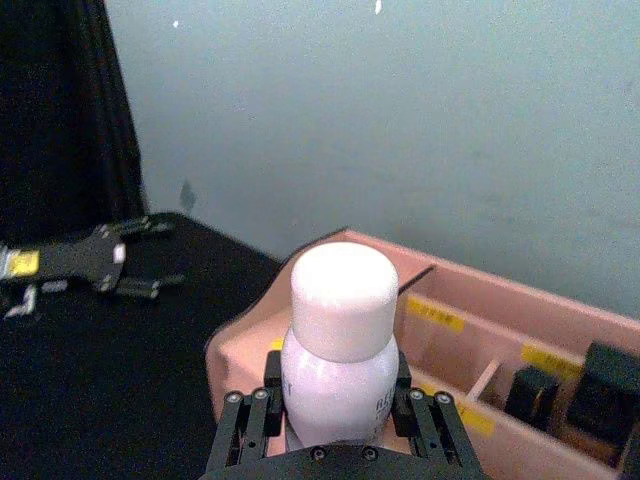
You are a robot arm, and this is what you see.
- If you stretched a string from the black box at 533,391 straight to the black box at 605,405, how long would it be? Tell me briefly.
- Close to 3.5 centimetres.
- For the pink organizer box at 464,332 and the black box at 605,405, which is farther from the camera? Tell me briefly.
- The pink organizer box is further.
